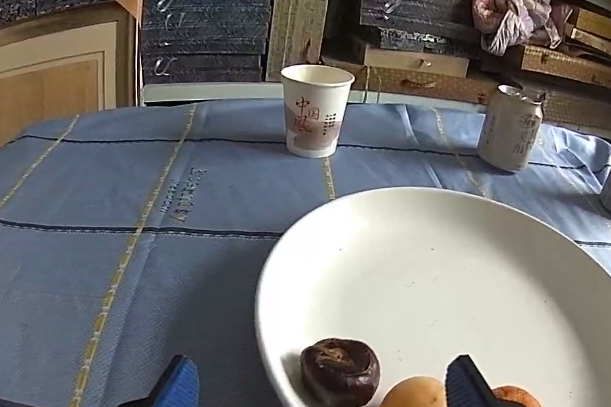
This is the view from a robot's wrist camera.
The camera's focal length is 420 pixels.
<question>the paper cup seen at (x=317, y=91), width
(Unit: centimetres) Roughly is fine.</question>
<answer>about 6 cm</answer>
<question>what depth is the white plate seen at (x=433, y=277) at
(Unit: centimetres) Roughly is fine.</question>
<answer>about 29 cm</answer>
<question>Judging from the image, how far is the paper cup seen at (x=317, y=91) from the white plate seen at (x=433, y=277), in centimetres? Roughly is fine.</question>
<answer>about 20 cm</answer>
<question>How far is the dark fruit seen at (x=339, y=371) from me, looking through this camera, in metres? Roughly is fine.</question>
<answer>about 0.19 m</answer>
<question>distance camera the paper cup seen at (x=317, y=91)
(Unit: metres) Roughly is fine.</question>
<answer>about 0.36 m</answer>
